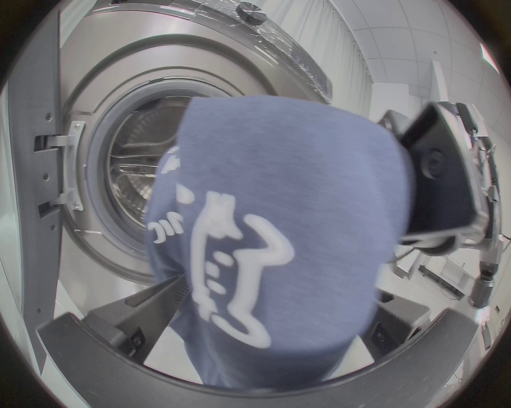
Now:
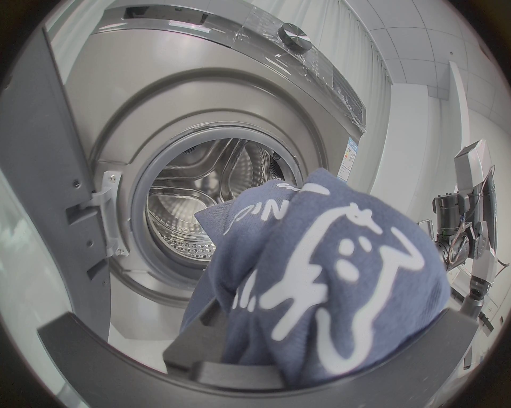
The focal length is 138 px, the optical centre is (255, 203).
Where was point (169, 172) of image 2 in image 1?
[142, 149]
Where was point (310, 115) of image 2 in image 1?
[266, 76]
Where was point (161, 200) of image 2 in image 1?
[130, 179]
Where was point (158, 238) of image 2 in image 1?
[117, 204]
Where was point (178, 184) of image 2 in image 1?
[150, 162]
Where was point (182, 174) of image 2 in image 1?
[154, 152]
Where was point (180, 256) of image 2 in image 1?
[138, 226]
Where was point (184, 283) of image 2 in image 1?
[136, 249]
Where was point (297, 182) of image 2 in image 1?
hidden
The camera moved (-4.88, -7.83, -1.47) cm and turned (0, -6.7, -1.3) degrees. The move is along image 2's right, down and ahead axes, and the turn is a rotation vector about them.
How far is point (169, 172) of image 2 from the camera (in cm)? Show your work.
In image 1: (142, 149)
Lens distortion: too large to triangulate
Depth ≈ 40.2 cm
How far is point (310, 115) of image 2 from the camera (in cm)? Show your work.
In image 1: (266, 76)
Lens distortion: too large to triangulate
Depth ≈ 20.9 cm
